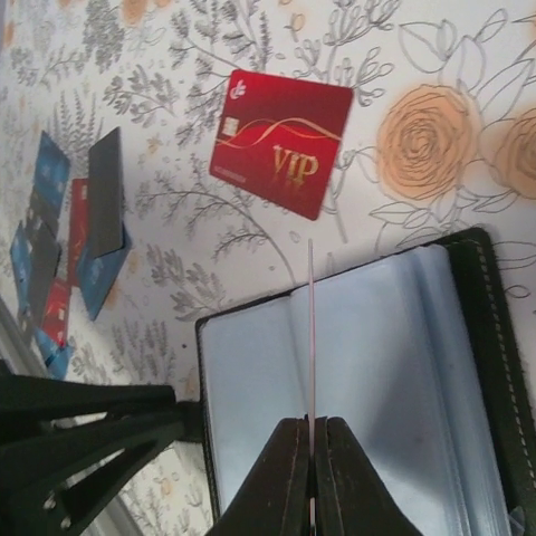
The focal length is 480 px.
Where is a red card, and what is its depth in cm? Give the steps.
Location: (281, 123)
Edges: (261, 195), (293, 79)
Span in the image = sqrt((293 - 261)^2 + (195 - 79)^2) = 120 px
Real span ≈ 5.3 cm
Distance from the camera = focal length * real span / span in the image = 480 * 5.3 / 120 = 21.2 cm
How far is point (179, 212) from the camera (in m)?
0.272
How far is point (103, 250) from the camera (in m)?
0.342
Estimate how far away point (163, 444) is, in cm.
23.0
